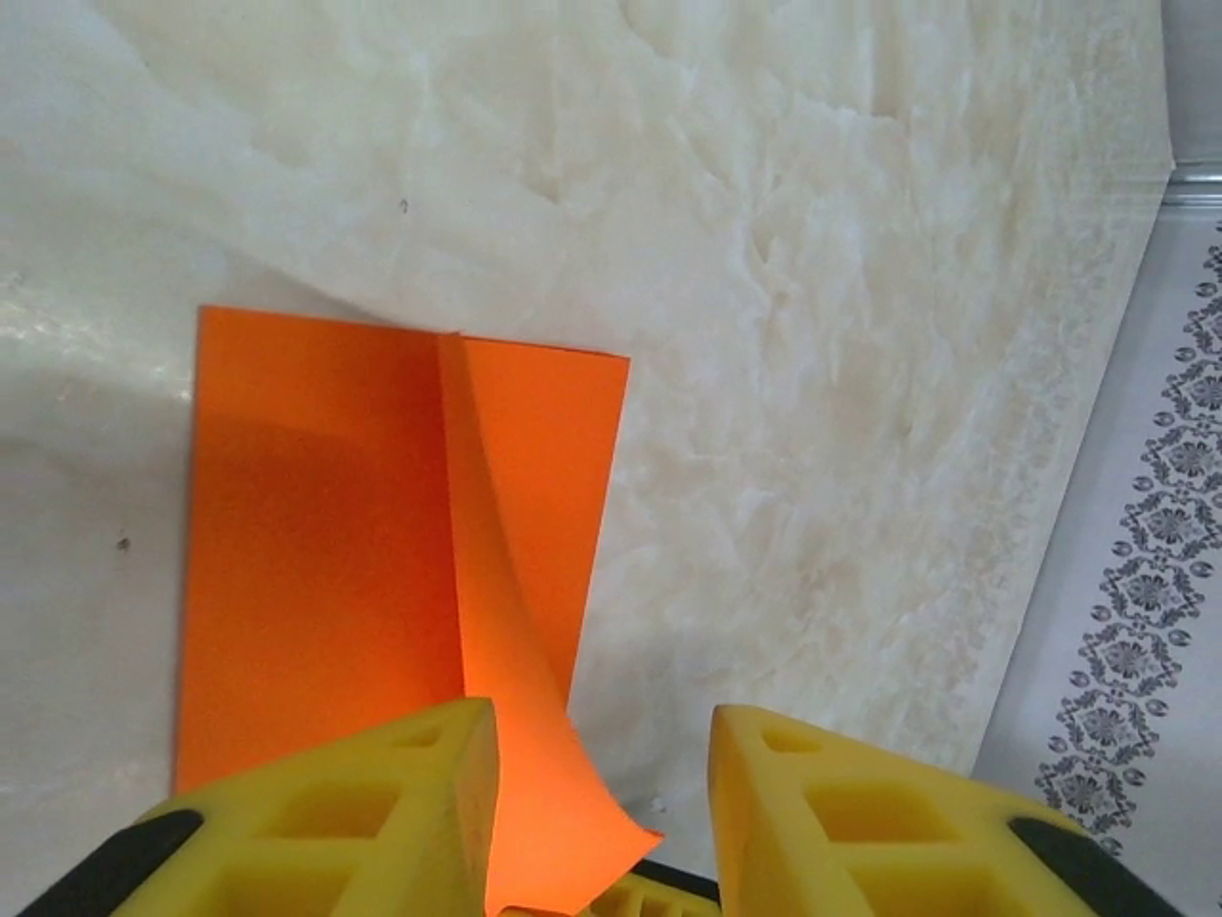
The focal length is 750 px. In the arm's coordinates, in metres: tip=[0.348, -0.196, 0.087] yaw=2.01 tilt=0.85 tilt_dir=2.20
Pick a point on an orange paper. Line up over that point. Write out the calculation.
Orange paper: at (401, 486)
Going straight down, the gripper lands at: (313, 566)
Gap right in the picture ~ 0.020 m
Gap up in the picture ~ 0.010 m
Picture right, in the arm's axes = (cos(yaw), sin(yaw)) = (cos(2.01), sin(2.01)) = (-0.425, 0.905)
Picture up, in the arm's axes = (-sin(yaw), cos(yaw)) = (-0.905, -0.425)
Move = gap right * picture right + gap up * picture up = 0.020 * (-0.425, 0.905) + 0.010 * (-0.905, -0.425) = (-0.018, 0.014) m
New position = tip + move = (0.348, -0.196) + (-0.018, 0.014) = (0.330, -0.182) m
Length of the move = sqrt((-0.018)**2 + 0.014**2) = 0.023 m
Lined up before the move (within 0.02 m)? 0.023 >= 0.02, so no
